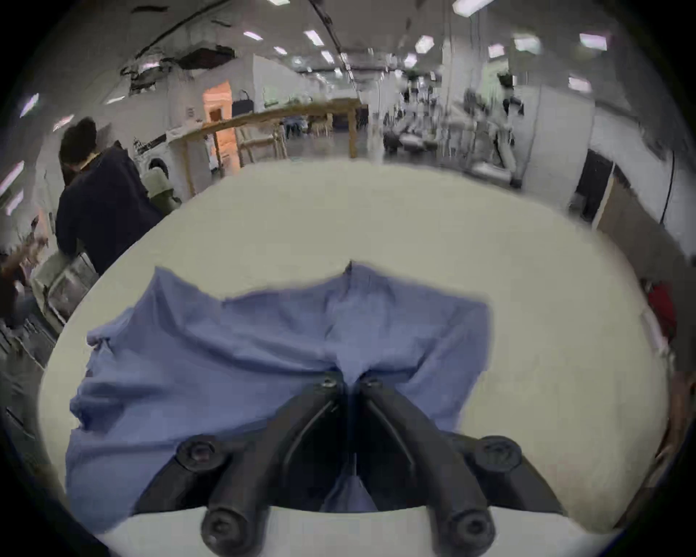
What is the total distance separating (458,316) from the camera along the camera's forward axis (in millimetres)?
173

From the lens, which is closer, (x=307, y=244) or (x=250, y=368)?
(x=250, y=368)

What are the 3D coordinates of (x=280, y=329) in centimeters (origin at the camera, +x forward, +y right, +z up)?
(16.4, -5.8, -4.2)

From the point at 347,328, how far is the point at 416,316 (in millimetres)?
62

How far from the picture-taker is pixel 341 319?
17.2 cm

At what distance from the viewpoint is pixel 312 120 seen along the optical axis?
499.5cm

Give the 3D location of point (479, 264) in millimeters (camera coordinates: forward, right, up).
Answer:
(274, 201, 22)

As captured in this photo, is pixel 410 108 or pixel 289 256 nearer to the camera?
pixel 289 256

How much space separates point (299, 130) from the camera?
16.314ft

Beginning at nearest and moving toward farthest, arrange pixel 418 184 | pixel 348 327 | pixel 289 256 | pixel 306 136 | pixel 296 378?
1. pixel 296 378
2. pixel 348 327
3. pixel 289 256
4. pixel 418 184
5. pixel 306 136

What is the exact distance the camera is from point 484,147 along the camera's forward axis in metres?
2.806

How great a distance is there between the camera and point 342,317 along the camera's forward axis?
0.572 feet

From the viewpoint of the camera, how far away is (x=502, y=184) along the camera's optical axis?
1.691m

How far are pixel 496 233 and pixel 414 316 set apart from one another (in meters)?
0.334

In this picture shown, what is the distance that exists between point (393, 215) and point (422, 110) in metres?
3.459

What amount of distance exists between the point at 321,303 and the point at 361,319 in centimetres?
4.4

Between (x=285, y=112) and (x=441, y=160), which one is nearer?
(x=285, y=112)

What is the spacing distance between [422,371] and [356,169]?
2.189 ft

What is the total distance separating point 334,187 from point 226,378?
47.3 cm

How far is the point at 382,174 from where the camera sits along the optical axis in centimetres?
58.6

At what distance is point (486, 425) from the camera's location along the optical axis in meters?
0.121

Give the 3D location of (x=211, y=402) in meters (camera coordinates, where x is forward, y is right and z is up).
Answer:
(0.113, -0.102, -0.092)

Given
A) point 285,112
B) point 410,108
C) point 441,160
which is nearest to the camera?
point 285,112
